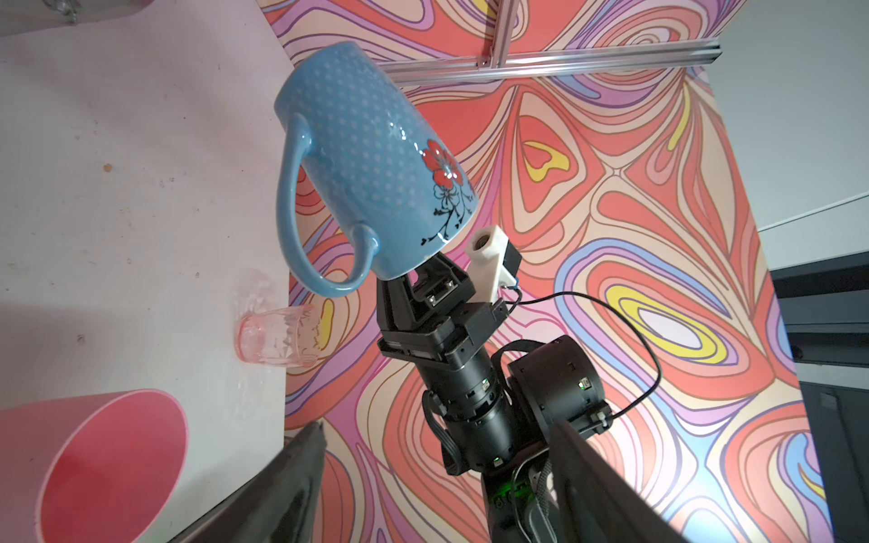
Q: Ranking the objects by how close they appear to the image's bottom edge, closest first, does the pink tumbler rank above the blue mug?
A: yes
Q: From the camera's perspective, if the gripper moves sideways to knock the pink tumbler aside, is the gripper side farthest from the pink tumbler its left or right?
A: right
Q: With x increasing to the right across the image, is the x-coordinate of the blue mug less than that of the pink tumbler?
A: no
